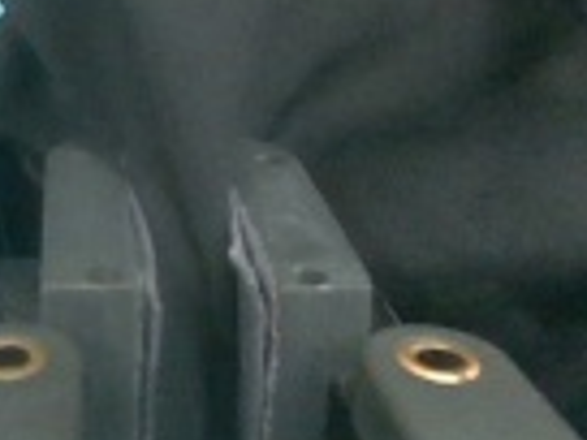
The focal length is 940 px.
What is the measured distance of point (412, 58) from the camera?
13.4cm

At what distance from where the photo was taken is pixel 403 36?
133 mm

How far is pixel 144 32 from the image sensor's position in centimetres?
9.3

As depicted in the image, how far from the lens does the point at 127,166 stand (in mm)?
93
